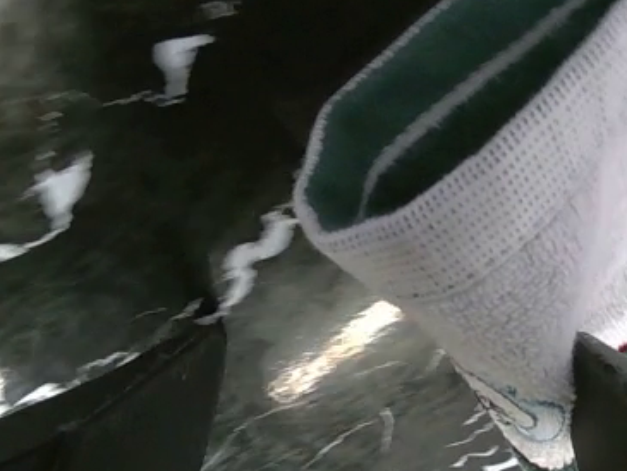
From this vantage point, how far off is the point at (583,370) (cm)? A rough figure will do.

13

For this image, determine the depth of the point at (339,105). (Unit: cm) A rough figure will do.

13

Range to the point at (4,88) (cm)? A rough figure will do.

12

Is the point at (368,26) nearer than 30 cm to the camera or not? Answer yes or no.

Yes

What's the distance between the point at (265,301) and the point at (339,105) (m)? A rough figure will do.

0.05

